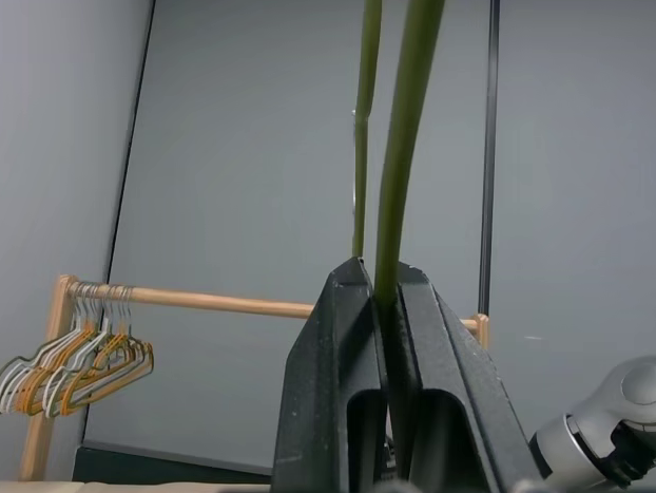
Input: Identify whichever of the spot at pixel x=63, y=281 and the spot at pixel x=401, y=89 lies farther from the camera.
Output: The spot at pixel x=63, y=281.
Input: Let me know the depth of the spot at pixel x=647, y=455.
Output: About 31.8 cm.
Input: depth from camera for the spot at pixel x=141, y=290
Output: About 72.5 cm.
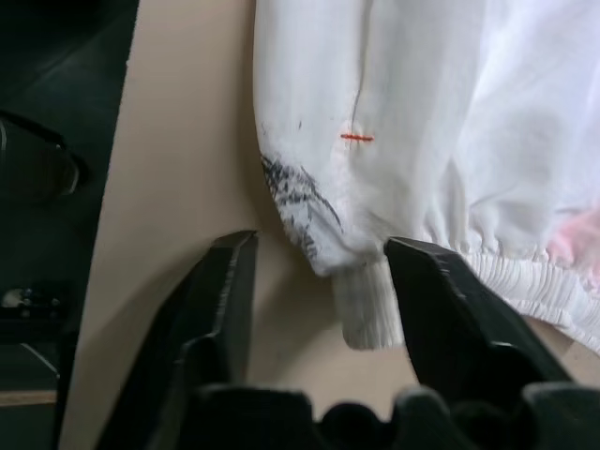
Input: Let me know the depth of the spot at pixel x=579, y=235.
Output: About 13.1 cm.
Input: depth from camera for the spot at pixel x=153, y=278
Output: About 9.8 cm.
